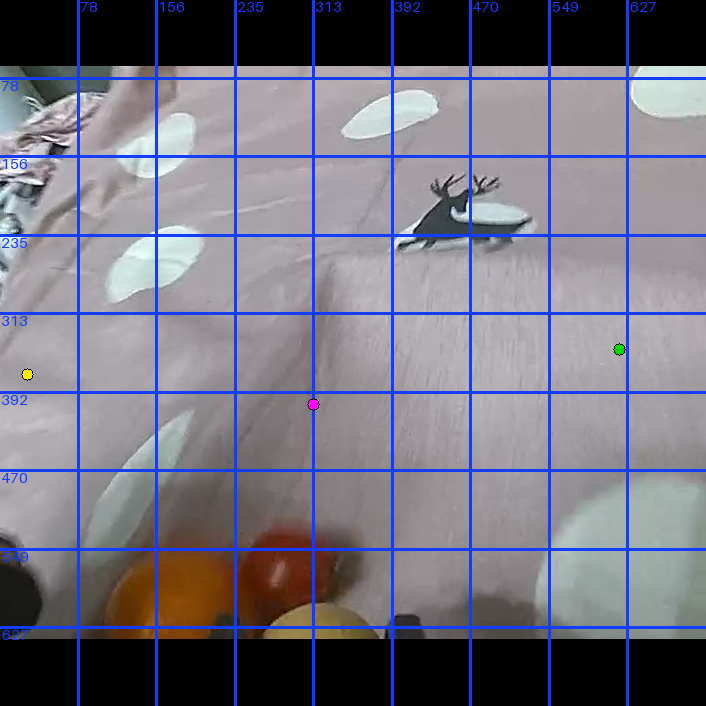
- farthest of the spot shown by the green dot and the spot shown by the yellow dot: the spot shown by the yellow dot
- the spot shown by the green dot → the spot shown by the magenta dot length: 111 mm
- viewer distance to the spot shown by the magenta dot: 225 mm
